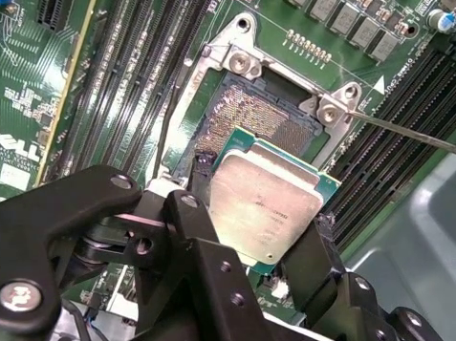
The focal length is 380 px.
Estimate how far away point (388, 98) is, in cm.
17.1
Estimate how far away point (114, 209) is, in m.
0.100
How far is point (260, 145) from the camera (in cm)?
13.9
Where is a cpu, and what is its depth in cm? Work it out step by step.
Position in the image: (264, 212)
Edges: (212, 172), (304, 230)
Span in the image = √((304 − 212)² + (230 − 172)²) = 109 px
Real span ≈ 4.4 cm
Distance from the camera = focal length × real span / span in the image = 380 × 4.4 / 109 = 15.3 cm
